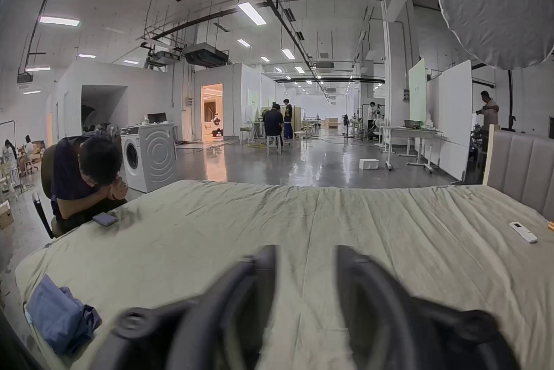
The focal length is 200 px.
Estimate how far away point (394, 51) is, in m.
5.06
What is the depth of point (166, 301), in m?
0.27
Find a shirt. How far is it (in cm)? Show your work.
Location: (272, 119)
Opposite edges: (273, 109), (273, 135)
Apparent size = 135 - 109 = 26 px
Physical size ≈ 59.3 cm
Distance from the camera = focal length * physical size / apparent size = 200 * 59.3 / 26 = 456.2 cm
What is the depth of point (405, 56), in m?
5.03
